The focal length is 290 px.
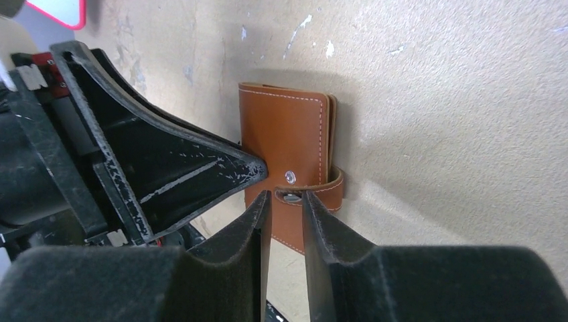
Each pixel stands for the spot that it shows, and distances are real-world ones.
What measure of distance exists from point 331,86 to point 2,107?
0.513 ft

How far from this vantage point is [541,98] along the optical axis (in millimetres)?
102

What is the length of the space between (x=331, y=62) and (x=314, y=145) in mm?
45

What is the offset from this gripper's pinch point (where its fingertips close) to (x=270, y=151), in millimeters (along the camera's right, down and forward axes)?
(-10, -24, 33)

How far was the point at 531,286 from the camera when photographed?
31 mm

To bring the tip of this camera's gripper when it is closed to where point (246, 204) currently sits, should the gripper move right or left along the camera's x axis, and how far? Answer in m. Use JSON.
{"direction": "left", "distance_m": 0.031}

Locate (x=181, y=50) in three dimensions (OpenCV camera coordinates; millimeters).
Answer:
(-94, -100, 251)

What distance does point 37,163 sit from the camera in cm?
13.1

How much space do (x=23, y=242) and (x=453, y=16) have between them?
403mm

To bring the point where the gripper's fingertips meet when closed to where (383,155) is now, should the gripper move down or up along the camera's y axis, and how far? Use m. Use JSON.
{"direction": "up", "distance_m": 0.021}

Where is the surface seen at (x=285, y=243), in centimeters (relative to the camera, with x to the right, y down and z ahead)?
(-0.3, 5.4, 20.3)

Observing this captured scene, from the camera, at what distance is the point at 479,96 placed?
11.4cm

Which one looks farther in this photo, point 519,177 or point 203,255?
point 519,177

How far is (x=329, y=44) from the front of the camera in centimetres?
15.3

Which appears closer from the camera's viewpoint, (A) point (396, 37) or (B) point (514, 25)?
(B) point (514, 25)

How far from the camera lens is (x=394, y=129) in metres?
0.14

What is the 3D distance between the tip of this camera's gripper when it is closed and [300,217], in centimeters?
4.0

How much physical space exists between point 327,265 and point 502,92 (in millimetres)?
101

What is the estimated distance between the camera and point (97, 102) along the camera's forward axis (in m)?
0.13

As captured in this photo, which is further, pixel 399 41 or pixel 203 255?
pixel 399 41

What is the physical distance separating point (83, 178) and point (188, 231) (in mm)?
228

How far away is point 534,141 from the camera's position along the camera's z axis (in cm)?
10.6

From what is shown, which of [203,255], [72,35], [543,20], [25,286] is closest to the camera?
[25,286]

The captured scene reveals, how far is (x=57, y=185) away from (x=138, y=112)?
48 millimetres

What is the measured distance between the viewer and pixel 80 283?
3.2cm

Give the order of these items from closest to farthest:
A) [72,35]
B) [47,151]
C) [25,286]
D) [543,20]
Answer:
1. [25,286]
2. [543,20]
3. [47,151]
4. [72,35]

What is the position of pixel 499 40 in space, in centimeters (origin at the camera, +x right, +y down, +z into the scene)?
(7.7, -4.6, 10.5)
